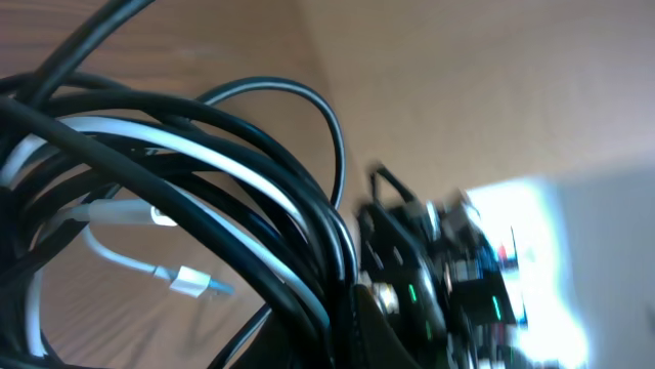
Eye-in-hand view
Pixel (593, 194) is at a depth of 38 in.
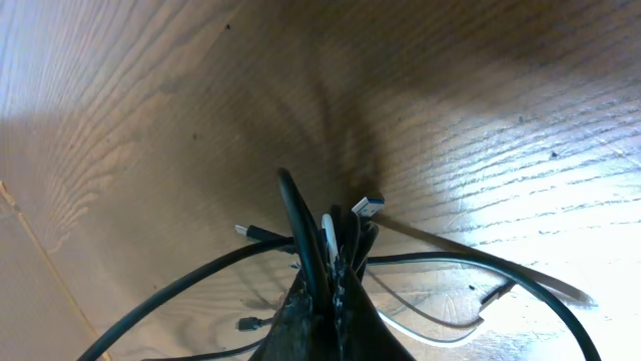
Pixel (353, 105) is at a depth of 6 in.
